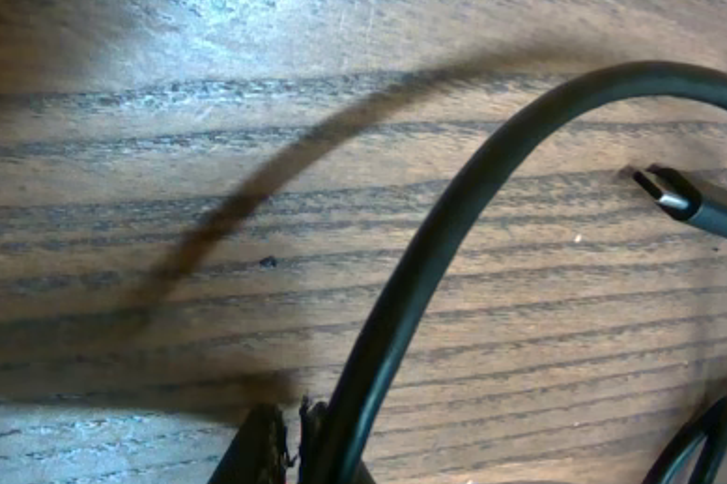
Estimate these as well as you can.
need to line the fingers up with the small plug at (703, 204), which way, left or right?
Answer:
right
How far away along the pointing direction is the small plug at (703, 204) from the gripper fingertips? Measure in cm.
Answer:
3.4 cm
